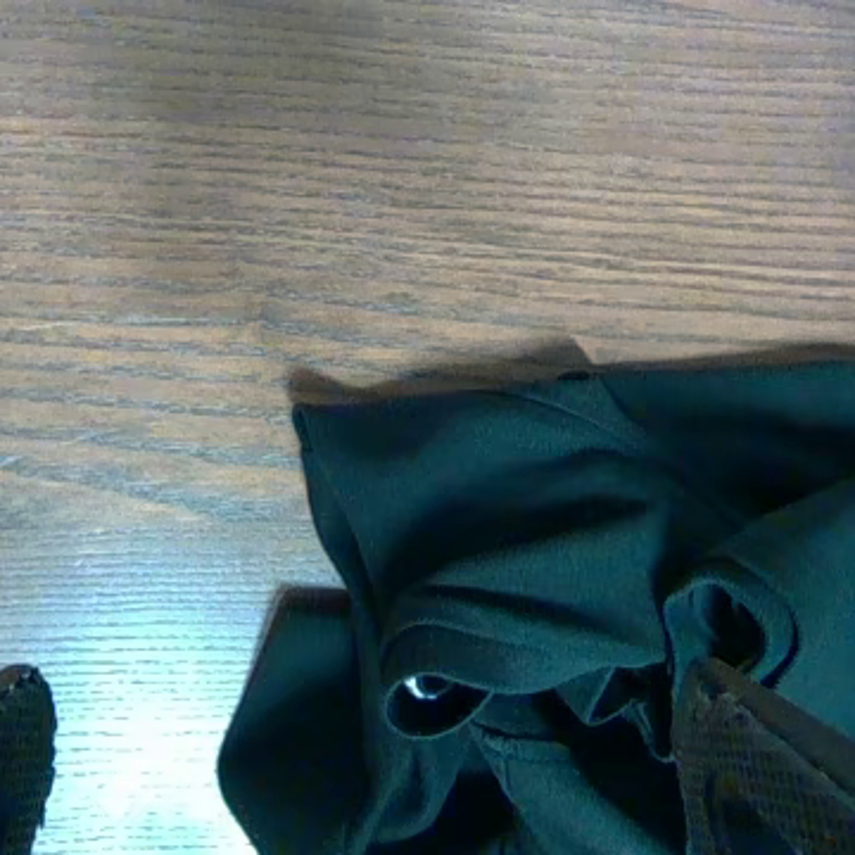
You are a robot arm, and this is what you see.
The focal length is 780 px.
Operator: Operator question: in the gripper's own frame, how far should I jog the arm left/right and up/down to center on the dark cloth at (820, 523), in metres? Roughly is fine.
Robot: 0.16 m to the right; 0.07 m down
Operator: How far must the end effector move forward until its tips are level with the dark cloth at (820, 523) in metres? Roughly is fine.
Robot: 0.15 m
